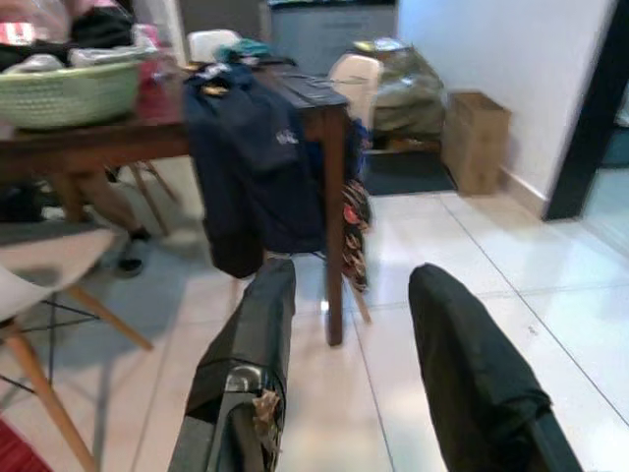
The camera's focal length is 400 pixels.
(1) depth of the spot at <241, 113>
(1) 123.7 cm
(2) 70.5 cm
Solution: (2) 70.5 cm
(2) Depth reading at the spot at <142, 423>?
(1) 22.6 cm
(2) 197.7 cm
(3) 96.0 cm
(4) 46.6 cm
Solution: (3) 96.0 cm
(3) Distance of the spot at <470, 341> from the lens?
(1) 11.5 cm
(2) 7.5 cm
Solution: (2) 7.5 cm
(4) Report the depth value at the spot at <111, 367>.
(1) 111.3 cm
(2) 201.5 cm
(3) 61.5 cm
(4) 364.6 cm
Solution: (1) 111.3 cm
